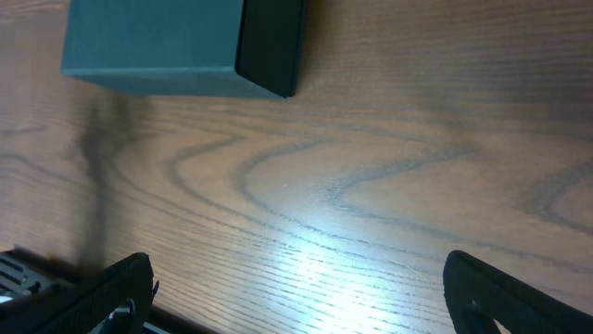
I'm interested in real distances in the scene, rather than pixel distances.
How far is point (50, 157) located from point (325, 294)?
0.460m

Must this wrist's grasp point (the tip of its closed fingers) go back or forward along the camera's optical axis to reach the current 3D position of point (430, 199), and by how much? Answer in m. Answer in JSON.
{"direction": "forward", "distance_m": 0.125}

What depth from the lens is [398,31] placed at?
23.2 centimetres

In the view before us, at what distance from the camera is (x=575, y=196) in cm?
18.4

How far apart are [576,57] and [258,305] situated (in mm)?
305

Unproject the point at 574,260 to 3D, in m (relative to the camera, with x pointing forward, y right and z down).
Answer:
(0.183, 0.172, 0.058)

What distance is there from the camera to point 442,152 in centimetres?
21.7

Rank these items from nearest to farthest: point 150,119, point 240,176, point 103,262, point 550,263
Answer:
point 550,263, point 240,176, point 150,119, point 103,262

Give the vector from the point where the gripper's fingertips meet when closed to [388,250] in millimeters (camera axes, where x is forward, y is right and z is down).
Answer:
(137, 74, 31)

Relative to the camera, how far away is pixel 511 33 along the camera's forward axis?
0.200 meters

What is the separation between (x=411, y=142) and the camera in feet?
0.743

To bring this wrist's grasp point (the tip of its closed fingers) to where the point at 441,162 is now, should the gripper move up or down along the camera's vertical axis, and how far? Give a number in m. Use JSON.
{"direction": "up", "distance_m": 0.037}

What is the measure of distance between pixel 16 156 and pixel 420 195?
0.626 meters

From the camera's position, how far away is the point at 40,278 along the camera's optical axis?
404mm

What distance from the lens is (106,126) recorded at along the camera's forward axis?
1.288ft

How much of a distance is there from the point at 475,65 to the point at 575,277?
148 mm

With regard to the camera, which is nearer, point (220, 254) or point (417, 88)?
point (417, 88)

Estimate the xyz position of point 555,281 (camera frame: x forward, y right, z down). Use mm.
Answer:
(187, 164, 73)

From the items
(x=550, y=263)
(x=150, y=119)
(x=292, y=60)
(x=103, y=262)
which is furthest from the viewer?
(x=103, y=262)

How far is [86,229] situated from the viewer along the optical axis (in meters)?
0.408

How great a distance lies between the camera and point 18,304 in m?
0.369

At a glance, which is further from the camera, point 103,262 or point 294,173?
point 103,262

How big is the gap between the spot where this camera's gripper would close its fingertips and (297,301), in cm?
19.1

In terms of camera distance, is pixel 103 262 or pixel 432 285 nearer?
pixel 432 285

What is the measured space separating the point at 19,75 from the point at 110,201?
318mm

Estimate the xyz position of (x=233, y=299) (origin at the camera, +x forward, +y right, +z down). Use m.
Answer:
(0.297, -0.060, 0.132)

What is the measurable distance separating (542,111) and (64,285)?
52.8 cm
